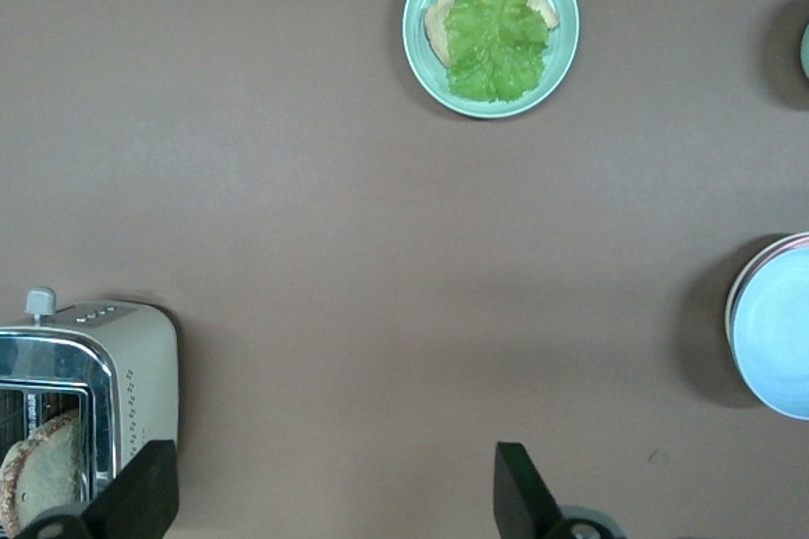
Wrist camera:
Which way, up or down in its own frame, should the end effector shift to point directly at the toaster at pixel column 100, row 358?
It's down.

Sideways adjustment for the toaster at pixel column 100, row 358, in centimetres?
23.7 centimetres to the left, approximately.

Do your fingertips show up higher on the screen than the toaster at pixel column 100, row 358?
No.

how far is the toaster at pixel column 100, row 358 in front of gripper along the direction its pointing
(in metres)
The toaster at pixel column 100, row 358: 0.326 metres.

